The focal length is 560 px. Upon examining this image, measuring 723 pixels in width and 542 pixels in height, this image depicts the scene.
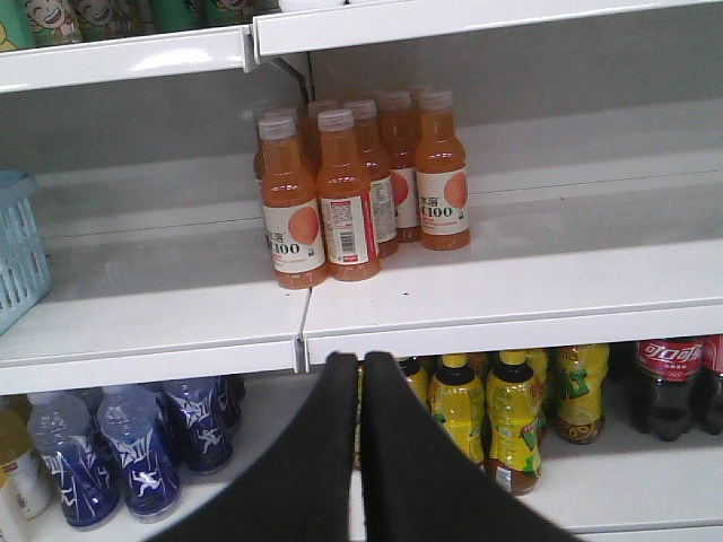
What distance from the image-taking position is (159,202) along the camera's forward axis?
878 mm

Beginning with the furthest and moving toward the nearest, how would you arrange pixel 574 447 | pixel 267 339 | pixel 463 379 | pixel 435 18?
pixel 574 447 > pixel 463 379 > pixel 267 339 > pixel 435 18

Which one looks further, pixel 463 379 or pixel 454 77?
pixel 454 77

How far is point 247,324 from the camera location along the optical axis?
1.984ft

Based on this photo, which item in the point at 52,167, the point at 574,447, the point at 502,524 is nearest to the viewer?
the point at 502,524

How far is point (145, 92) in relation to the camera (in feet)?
2.678

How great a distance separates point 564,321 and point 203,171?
0.571 meters

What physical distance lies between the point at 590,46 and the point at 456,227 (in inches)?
12.79

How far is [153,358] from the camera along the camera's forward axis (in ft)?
1.883

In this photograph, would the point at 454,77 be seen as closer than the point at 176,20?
No

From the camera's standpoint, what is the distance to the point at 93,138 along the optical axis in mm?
846

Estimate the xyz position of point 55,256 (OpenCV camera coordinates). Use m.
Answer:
(-0.463, 0.005, 0.864)

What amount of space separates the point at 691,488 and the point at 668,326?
291mm

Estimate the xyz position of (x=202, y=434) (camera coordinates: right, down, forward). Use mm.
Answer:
(-220, 257, 798)

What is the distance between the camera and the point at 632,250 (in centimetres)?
66.2

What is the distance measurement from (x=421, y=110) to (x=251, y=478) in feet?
2.115

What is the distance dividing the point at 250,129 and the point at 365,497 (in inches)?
31.09

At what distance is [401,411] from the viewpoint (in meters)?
0.090

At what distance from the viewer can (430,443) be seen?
81mm

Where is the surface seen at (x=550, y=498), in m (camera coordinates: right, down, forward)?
(0.243, 0.310, 0.709)

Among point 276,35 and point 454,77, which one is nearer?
point 276,35

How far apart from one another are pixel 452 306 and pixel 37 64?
43.6cm

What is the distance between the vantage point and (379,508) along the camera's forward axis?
7.5cm
